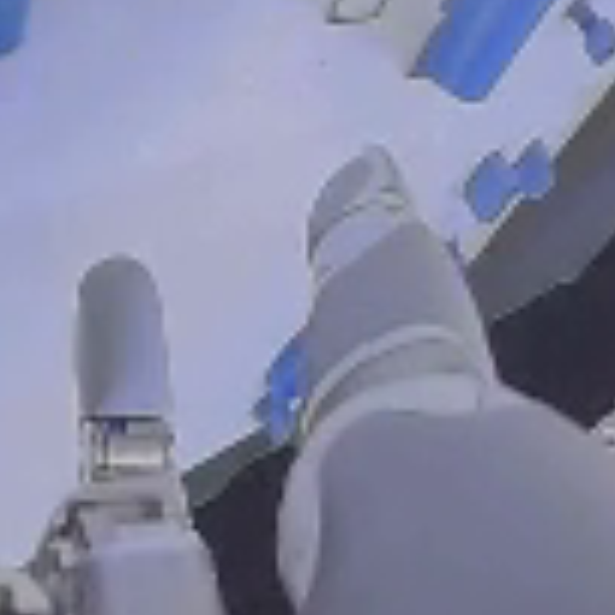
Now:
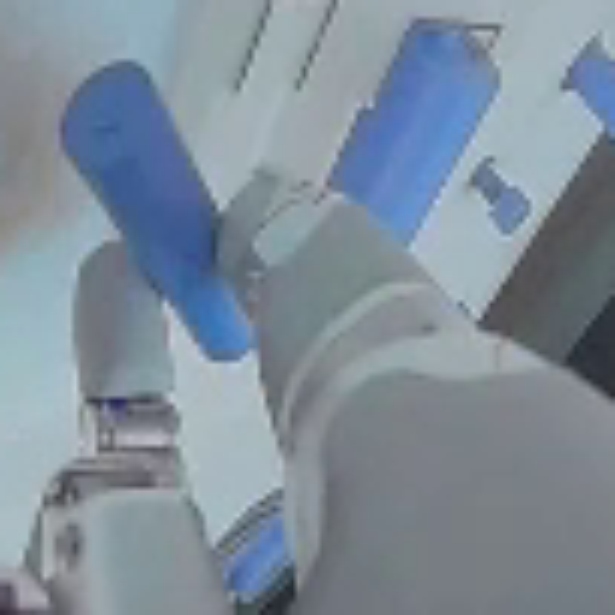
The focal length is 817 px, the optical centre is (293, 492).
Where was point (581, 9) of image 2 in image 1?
out of view
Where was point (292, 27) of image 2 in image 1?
out of view
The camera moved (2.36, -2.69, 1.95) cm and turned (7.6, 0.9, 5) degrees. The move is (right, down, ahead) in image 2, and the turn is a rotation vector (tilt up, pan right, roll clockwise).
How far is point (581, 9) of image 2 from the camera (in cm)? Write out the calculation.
Match in image 1: out of view, so can't triangulate
Depth ≈ 24.4 cm
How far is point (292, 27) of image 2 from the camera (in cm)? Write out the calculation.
Match in image 1: out of view, so can't triangulate
Depth ≈ 13.8 cm
